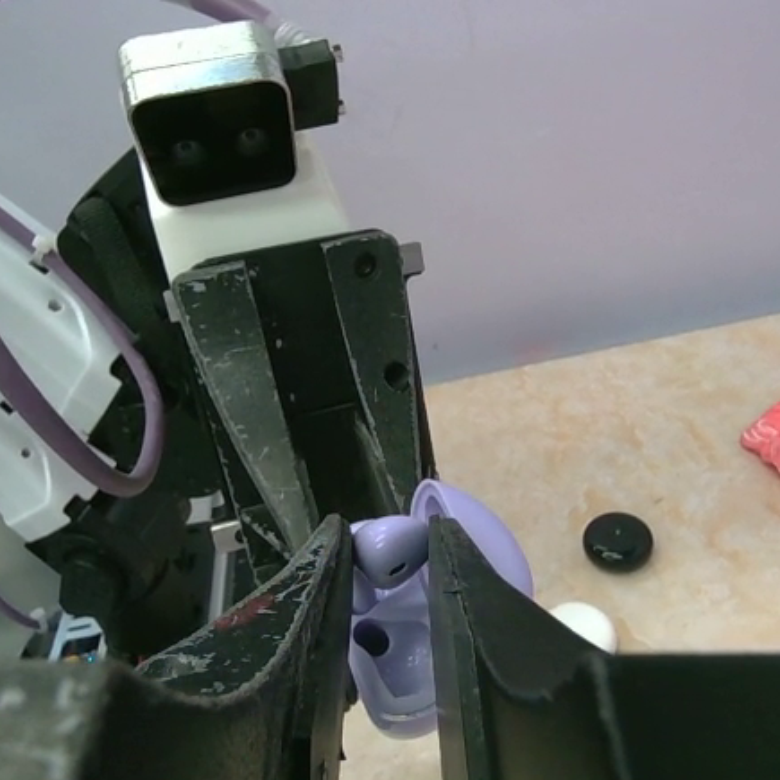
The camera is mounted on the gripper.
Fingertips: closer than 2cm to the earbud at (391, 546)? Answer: yes
